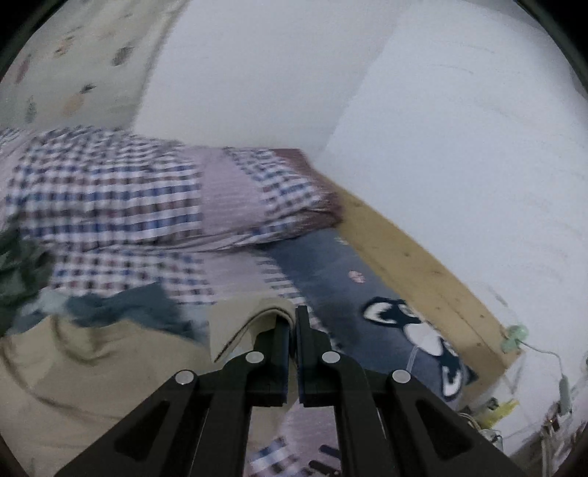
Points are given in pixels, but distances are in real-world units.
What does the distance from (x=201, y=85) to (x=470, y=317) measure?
142.8 centimetres

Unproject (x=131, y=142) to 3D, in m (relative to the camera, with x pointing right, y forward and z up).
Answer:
(-0.578, 0.604, 0.412)

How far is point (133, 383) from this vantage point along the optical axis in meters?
0.257

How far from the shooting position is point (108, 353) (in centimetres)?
25.3

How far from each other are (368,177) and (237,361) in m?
1.151

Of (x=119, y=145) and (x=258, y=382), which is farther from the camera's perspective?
(x=119, y=145)

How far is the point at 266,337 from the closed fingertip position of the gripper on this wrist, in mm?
33

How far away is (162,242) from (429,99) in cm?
131.8

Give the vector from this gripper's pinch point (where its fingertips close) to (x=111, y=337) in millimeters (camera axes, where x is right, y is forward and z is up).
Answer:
(-302, 148, -106)

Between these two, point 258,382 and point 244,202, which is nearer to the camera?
point 258,382

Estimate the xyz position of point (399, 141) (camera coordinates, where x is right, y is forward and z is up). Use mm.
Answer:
(543, 932, 560)

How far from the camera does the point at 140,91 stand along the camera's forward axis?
23.38 inches

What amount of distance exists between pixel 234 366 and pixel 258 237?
743mm

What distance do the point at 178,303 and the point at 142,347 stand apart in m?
0.201

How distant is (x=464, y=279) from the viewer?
2.279 feet

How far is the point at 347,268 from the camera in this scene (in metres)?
0.840

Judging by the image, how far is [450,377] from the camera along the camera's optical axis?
449 mm

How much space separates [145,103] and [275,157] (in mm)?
643

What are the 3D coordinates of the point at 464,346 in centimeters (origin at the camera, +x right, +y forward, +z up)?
(66.3, 62.0, -34.9)

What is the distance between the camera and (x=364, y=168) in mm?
1079

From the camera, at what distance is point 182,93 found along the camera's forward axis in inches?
27.55

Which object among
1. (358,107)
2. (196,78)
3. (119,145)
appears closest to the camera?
(119,145)

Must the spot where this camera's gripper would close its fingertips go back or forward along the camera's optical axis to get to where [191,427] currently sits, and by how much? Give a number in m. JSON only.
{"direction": "back", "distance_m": 0.078}

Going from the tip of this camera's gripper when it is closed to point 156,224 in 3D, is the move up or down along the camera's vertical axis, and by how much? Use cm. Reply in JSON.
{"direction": "up", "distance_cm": 11.7}

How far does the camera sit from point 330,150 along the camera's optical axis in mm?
1242

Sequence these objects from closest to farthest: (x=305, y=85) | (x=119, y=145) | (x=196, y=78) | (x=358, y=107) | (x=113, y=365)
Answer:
(x=113, y=365) → (x=119, y=145) → (x=196, y=78) → (x=305, y=85) → (x=358, y=107)

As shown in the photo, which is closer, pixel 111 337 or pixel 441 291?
pixel 111 337
